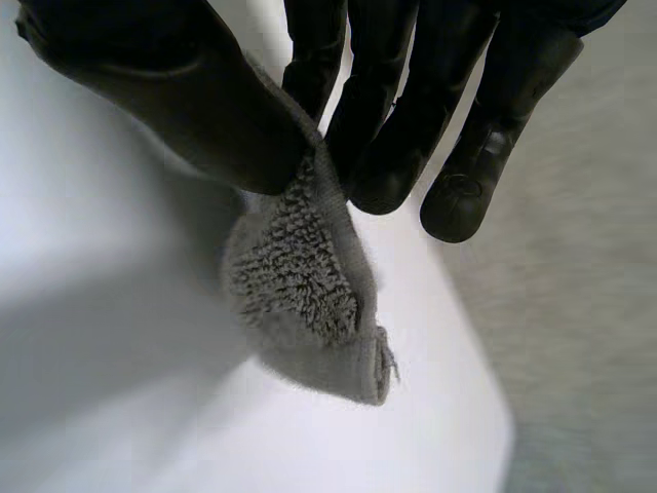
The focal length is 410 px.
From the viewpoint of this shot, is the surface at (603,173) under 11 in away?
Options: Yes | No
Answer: No
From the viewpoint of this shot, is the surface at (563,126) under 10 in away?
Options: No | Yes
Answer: No
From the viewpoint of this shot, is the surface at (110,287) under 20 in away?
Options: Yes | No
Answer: Yes
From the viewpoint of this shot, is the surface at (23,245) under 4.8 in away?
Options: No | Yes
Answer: No
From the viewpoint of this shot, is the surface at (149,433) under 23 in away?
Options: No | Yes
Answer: Yes
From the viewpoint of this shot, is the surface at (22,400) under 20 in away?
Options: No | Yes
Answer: Yes
